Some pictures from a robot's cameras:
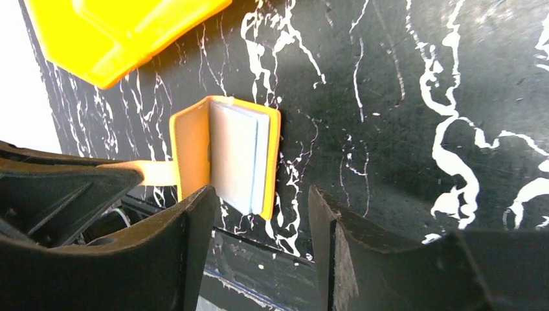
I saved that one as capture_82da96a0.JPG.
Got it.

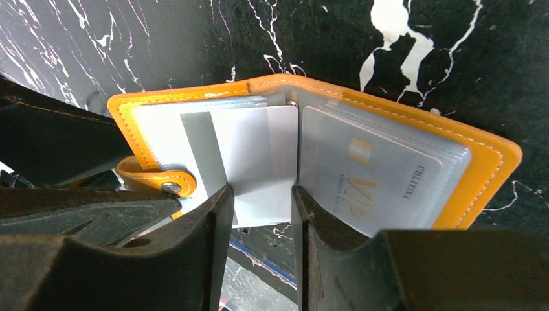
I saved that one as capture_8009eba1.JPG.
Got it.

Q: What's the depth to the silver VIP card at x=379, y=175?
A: That's 107 mm.
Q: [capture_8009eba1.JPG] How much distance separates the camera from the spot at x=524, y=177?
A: Around 90 mm.
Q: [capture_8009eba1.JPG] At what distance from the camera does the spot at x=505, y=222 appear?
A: Maybe 103 mm.
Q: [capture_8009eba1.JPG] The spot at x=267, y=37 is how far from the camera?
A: 114 mm, roughly.
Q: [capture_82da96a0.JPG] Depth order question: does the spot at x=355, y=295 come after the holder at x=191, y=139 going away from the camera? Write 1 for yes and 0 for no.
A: 0
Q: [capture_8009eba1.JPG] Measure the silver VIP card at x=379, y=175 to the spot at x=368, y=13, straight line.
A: About 56 mm, straight-line.
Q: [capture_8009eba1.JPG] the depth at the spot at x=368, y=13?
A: It's about 86 mm away.
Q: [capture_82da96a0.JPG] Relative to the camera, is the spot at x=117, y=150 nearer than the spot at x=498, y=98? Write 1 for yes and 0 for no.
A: 0
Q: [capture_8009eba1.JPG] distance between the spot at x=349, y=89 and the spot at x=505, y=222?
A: Somewhere around 76 mm.
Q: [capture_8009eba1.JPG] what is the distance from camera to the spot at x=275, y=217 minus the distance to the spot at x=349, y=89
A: The spot at x=275, y=217 sits 65 mm further back.
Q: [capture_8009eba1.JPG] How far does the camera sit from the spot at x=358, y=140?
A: It's 104 mm away.
